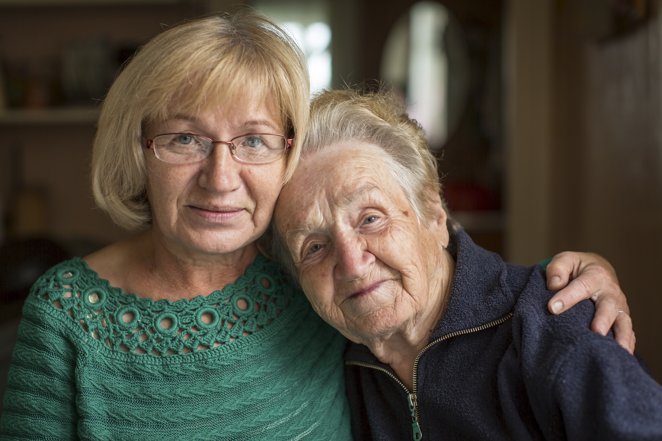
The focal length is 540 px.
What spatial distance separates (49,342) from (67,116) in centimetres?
253

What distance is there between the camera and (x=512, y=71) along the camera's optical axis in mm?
3622

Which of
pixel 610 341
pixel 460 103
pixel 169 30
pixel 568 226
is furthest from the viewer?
pixel 460 103

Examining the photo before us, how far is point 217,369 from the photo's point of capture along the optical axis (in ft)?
3.69

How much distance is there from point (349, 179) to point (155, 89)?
16.6 inches

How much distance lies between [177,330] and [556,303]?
2.49 feet

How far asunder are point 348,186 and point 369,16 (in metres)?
3.29

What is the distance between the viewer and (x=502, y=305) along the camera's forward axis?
3.67 feet

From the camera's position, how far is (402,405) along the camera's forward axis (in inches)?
47.7

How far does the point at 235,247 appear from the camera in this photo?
113 centimetres

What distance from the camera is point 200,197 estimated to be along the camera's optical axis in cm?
107

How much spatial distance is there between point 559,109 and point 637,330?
5.46 feet

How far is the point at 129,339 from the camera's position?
1115 mm

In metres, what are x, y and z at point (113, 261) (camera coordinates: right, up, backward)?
(-0.50, -0.09, -1.24)

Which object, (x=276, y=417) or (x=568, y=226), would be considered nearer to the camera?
(x=276, y=417)

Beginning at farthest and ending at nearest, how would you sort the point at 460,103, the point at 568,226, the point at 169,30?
the point at 460,103, the point at 568,226, the point at 169,30

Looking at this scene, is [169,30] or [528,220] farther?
[528,220]

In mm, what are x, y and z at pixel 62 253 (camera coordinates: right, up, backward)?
(-1212, -148, -2457)

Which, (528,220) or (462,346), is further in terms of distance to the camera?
(528,220)

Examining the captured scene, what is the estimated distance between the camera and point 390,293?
111 centimetres

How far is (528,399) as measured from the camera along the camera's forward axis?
3.38 ft

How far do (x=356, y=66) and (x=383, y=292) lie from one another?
3.25m

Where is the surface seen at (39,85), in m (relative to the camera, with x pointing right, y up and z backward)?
(-1.78, 0.83, -3.31)
